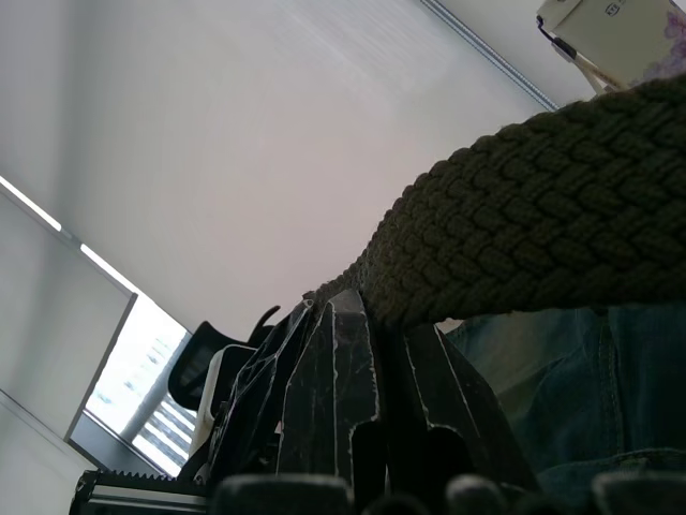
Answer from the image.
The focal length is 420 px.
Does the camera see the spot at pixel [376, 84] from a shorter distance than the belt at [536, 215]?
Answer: no
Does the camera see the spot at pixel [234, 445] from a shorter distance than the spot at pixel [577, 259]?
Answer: no
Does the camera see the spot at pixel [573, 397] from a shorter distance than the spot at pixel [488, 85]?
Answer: yes
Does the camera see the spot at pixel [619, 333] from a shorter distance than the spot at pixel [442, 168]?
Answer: no
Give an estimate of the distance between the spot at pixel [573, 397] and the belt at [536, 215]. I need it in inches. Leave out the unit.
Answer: 10.1
